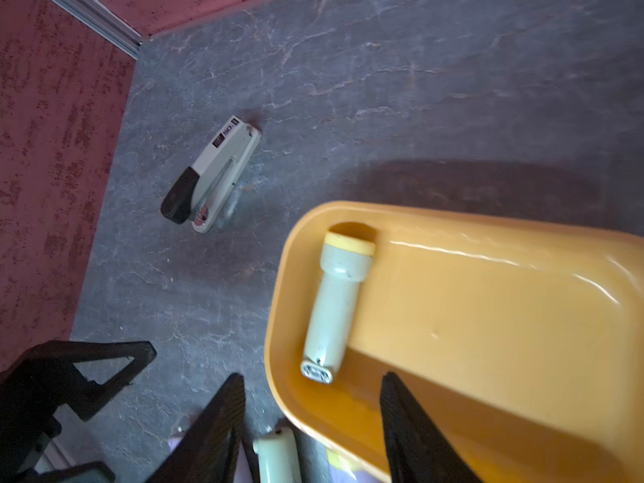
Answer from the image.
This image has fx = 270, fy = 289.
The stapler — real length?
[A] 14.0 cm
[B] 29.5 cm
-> [A] 14.0 cm
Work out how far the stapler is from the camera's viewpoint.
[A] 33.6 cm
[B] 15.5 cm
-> [A] 33.6 cm
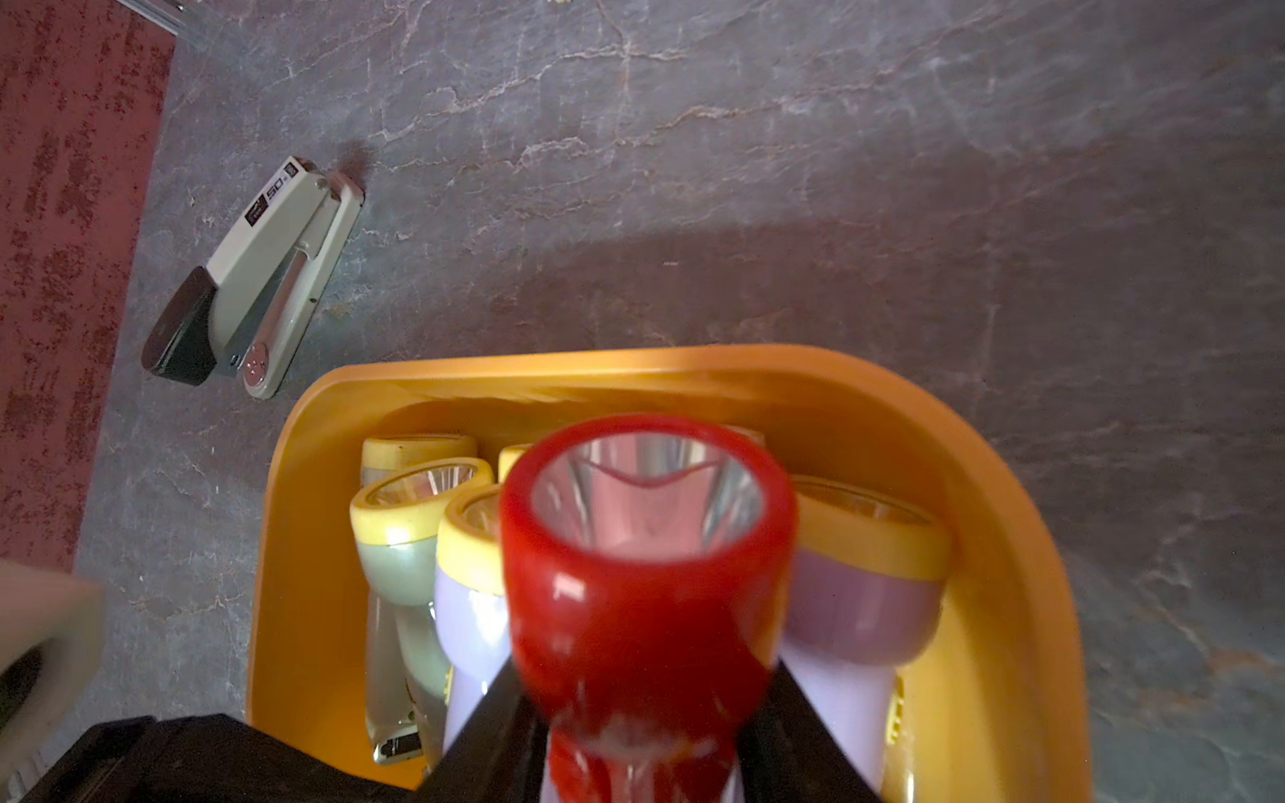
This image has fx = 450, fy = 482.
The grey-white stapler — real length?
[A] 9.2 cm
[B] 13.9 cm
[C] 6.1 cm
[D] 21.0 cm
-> [B] 13.9 cm
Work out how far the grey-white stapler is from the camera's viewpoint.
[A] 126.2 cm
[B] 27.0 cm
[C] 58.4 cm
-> [B] 27.0 cm
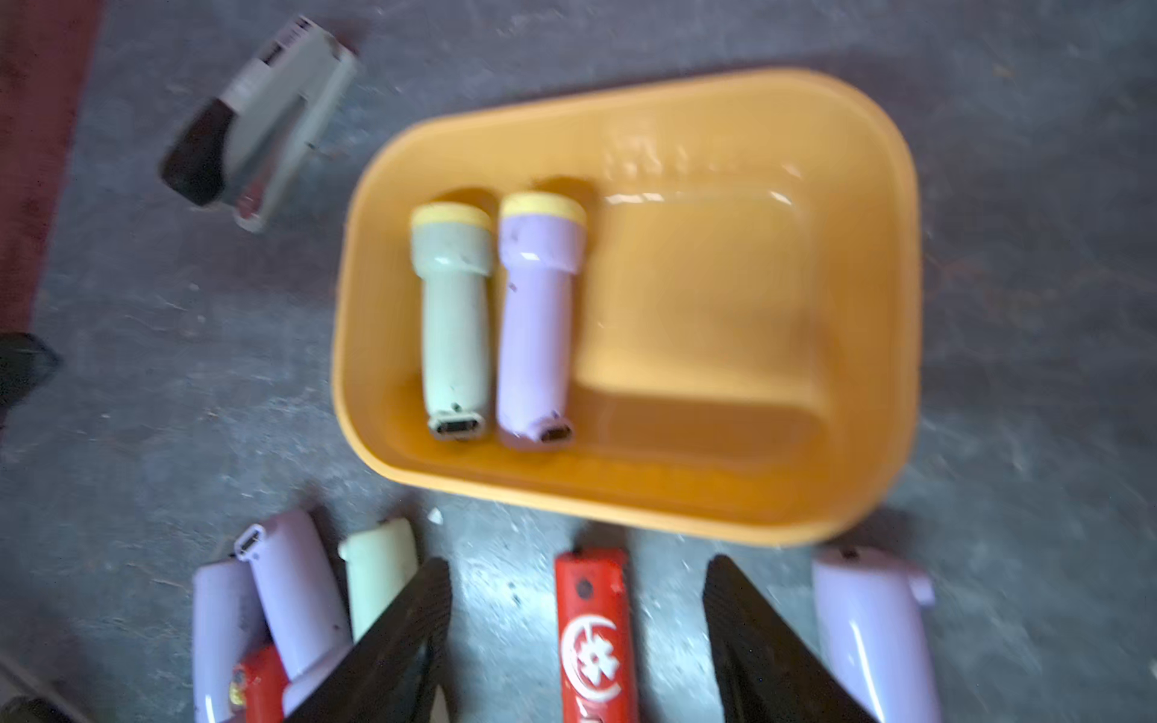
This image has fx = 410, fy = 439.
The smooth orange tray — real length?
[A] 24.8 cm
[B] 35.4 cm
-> [A] 24.8 cm
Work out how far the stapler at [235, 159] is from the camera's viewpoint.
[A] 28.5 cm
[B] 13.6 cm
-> [A] 28.5 cm
